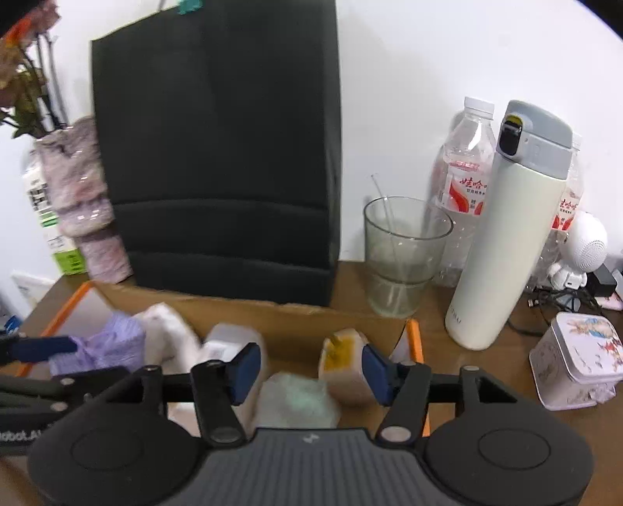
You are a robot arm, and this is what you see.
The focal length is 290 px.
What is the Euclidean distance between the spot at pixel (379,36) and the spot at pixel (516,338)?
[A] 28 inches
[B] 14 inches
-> B
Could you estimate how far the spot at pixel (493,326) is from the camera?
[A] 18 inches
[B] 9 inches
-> B
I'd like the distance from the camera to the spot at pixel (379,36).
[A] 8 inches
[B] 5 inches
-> A
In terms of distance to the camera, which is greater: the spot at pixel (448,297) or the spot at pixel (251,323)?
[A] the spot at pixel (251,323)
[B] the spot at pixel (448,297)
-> B
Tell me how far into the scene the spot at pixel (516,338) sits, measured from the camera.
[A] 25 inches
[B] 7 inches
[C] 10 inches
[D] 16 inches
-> C
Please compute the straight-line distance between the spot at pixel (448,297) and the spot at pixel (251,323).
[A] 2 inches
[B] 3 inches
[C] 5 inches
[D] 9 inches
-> D
